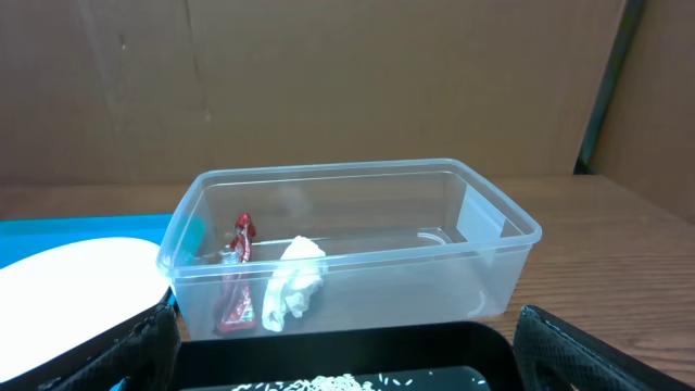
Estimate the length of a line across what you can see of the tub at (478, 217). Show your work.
Real size ~ 31.4 cm
Edge pixels: (157, 259), (541, 233)
Size in pixels = sqrt((541 - 157)**2 + (259 - 233)**2) = 385 px
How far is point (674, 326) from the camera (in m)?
0.341
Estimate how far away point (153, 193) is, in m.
0.583
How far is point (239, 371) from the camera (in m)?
0.271
